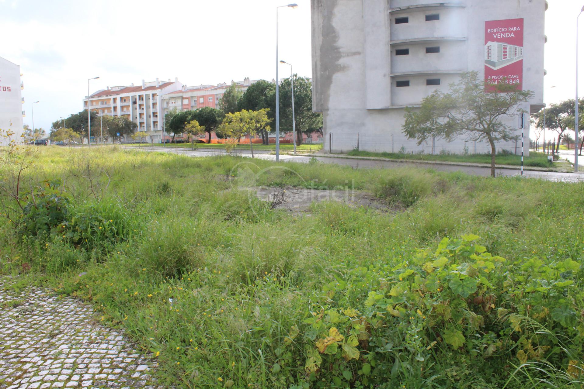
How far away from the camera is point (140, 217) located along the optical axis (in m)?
5.93

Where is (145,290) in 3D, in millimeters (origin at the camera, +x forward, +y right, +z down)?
(3998, -1524, 1004)

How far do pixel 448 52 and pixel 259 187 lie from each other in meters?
27.9

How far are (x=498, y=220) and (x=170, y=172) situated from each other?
35.3ft

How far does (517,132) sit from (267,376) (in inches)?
1337

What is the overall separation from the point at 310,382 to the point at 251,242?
2016 millimetres

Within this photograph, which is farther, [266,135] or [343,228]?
[266,135]

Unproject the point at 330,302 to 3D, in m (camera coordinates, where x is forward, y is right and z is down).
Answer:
(3.05, 0.31, 0.86)

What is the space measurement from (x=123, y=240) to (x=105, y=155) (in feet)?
47.6

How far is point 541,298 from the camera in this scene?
2.63 metres

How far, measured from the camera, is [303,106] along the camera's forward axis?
52.2 meters

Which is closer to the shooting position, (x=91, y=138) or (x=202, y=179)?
(x=202, y=179)

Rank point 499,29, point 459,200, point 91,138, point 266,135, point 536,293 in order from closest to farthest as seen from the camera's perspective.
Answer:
point 536,293
point 459,200
point 499,29
point 266,135
point 91,138

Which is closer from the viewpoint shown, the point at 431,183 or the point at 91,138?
the point at 431,183

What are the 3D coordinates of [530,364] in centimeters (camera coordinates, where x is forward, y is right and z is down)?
(247, 154, 110)

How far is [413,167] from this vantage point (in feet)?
39.3

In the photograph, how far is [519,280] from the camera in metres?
2.91

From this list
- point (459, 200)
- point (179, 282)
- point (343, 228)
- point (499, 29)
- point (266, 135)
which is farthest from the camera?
point (266, 135)

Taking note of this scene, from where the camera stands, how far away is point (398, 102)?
34031mm

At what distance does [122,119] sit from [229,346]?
81896 mm

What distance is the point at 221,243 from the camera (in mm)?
5082

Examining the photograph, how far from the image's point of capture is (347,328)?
2.67 metres

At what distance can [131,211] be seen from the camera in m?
6.07
